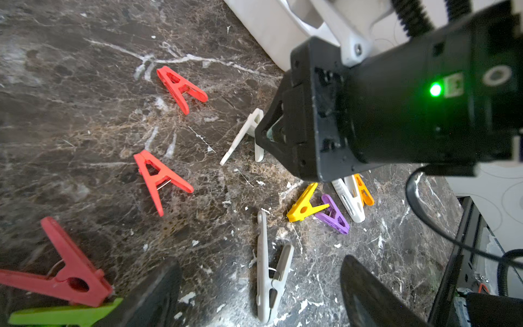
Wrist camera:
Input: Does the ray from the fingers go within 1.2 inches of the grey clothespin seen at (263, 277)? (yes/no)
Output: No
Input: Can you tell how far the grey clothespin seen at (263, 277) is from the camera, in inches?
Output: 6 inches
